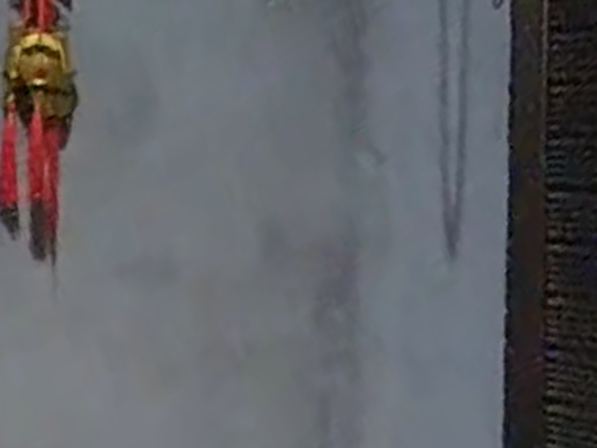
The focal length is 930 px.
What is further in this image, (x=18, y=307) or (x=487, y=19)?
(x=487, y=19)

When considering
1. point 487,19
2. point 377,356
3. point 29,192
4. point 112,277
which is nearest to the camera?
point 29,192

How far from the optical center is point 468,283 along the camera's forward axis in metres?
1.56

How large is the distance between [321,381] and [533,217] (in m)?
0.49

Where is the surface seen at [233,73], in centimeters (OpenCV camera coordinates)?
(-8.2, -19.0, 116.3)

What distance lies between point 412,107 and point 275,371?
49.6 cm

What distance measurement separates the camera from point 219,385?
1.18 meters

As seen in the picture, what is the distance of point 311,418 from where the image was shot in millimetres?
1283

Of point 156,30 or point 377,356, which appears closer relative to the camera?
point 156,30

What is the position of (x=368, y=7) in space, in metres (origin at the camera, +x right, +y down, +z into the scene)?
(0.110, -0.341, 1.441)

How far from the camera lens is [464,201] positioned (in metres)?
1.50

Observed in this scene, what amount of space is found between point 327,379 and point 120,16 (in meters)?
0.56

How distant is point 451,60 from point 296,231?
17.06 inches

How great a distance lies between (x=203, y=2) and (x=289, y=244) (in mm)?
335

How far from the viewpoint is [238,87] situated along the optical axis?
1.17 m

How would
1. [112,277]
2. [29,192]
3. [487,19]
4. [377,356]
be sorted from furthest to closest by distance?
[487,19]
[377,356]
[112,277]
[29,192]

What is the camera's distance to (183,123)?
114.7 centimetres

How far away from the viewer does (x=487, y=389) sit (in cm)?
154.5

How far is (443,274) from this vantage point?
1528mm

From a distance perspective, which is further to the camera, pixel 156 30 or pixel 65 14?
pixel 156 30

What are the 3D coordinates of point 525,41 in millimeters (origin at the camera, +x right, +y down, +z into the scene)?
(364, -292, 1470)

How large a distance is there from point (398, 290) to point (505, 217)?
0.31 m

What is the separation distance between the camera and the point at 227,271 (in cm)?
119.3
